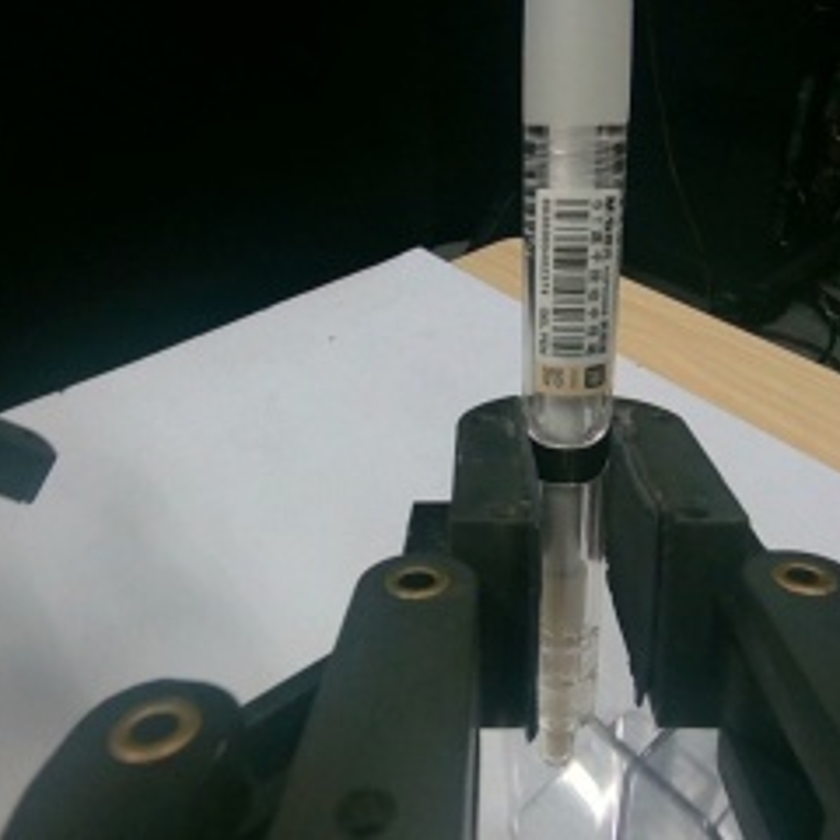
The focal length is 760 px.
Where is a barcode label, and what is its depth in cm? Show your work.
Location: (575, 215)
Edge pixels: (575, 393), (579, 190)
Size in pixels = √((579 - 575)² + (393 - 190)²) = 203 px
Real size ≈ 2.3 cm
Depth = focal length · real size / size in pixels = 760 · 2.3 / 203 = 8.6 cm
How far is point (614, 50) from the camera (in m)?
0.075
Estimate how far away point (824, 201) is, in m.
1.652
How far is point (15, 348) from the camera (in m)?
0.628
